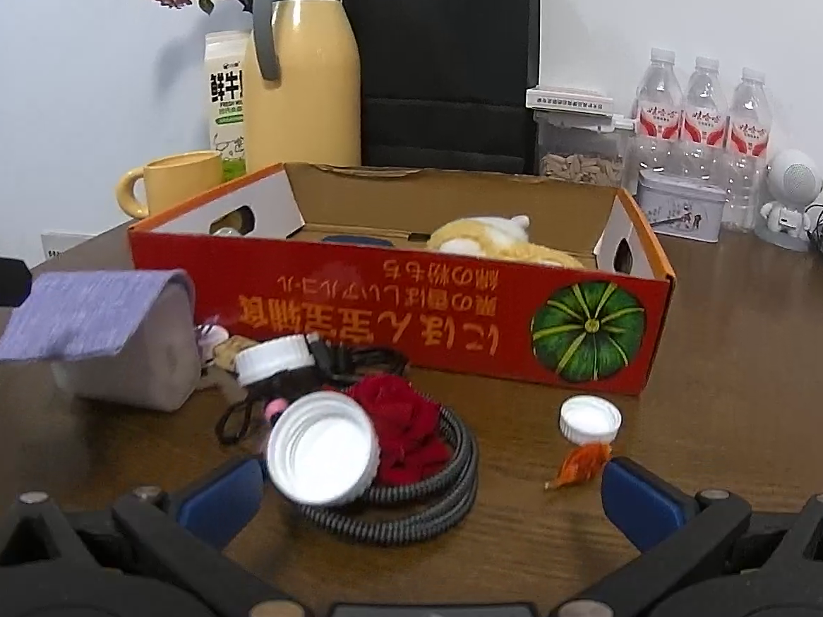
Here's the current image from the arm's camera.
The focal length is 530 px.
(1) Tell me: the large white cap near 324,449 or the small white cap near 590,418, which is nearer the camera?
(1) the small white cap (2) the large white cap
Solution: (2) the large white cap
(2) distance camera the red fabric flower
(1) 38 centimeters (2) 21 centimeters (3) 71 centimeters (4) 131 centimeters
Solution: (2) 21 centimeters
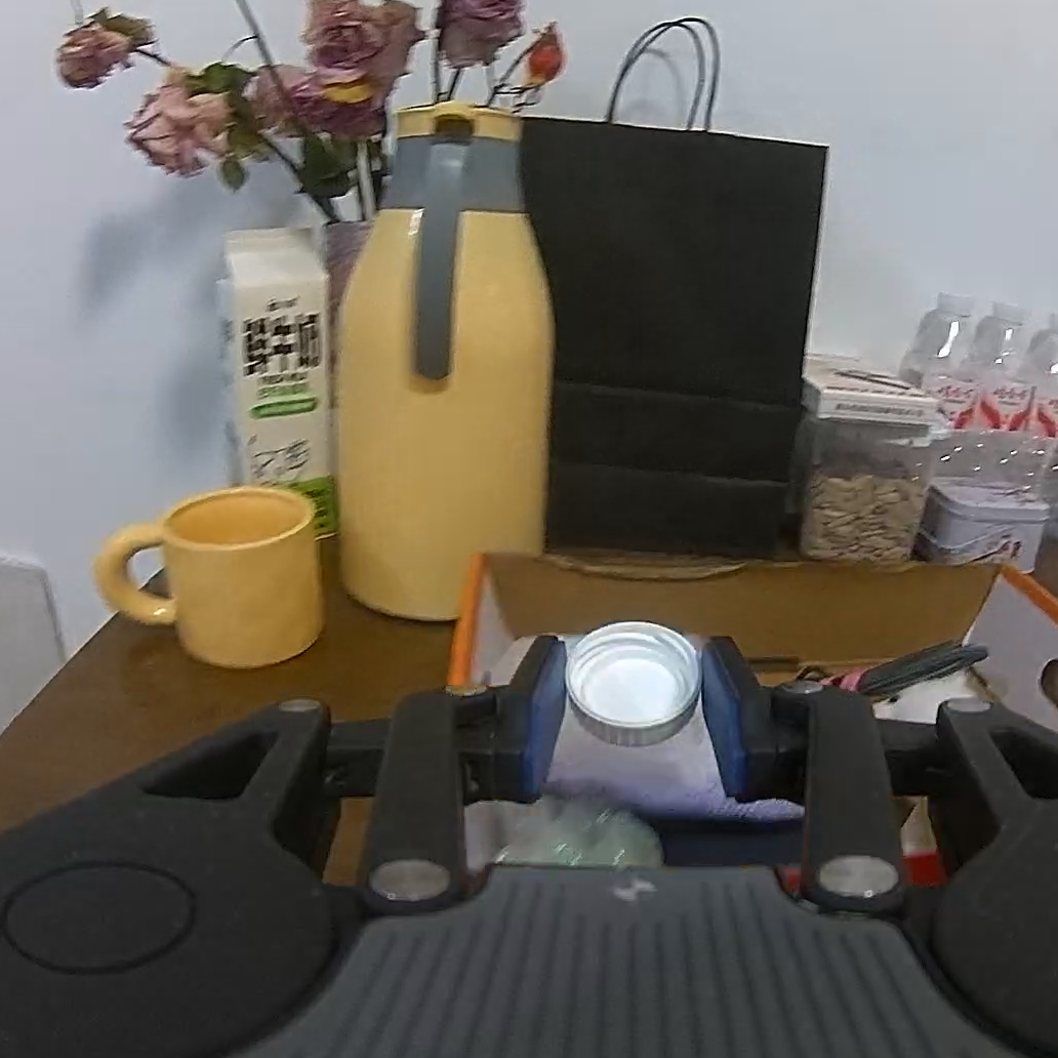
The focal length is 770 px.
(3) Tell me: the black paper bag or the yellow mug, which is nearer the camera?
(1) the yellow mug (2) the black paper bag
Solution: (1) the yellow mug
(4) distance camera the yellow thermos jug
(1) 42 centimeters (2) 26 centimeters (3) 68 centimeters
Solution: (1) 42 centimeters
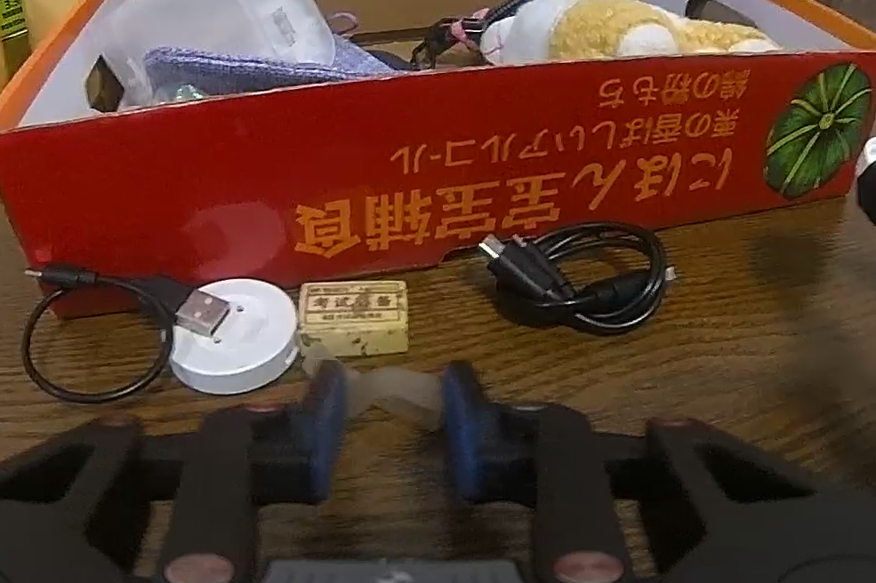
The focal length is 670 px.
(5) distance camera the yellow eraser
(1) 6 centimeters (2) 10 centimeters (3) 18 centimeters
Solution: (3) 18 centimeters
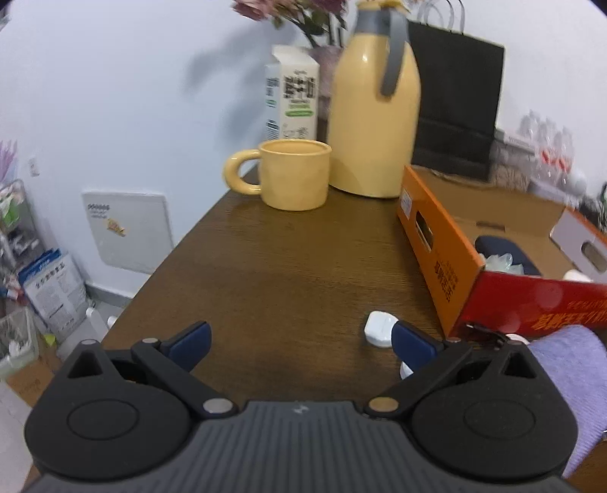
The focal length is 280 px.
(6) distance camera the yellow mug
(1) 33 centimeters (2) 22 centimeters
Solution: (1) 33 centimeters
